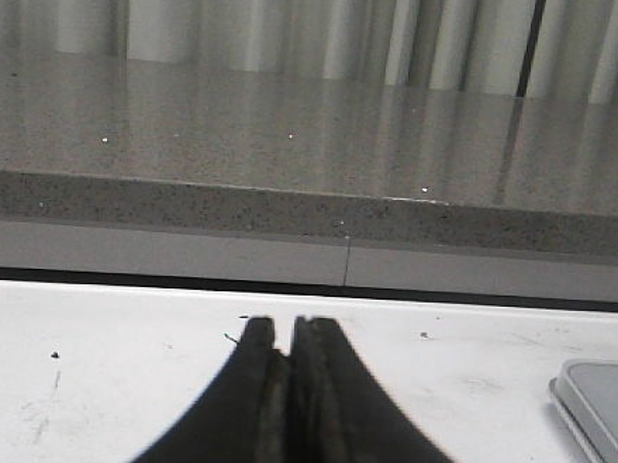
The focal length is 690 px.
Q1. Need depth of the spot at (376, 239) from the camera.
A1. about 23.5 in

Q2. Of the spot at (235, 307) and the spot at (466, 47), which has the smaller depth?
A2. the spot at (235, 307)

Q3. The spot at (104, 428) from the spot at (265, 69), distance?
A3. about 28.4 in

Q4. How far is the spot at (104, 428) from me, looking through this camera?
A4. about 16.4 in

Q5. Compare the spot at (66, 262) with the spot at (265, 69): which one is closer to the camera?
A5. the spot at (66, 262)

Q6. is the camera less than 21 in away from the spot at (463, 72)
A6. no

Q7. What is the distance between the spot at (235, 307) and the spot at (466, 47), measured point to point?
A7. about 26.7 in

Q8. how far is it the spot at (463, 72) to the spot at (66, 262)
A8. about 28.9 in

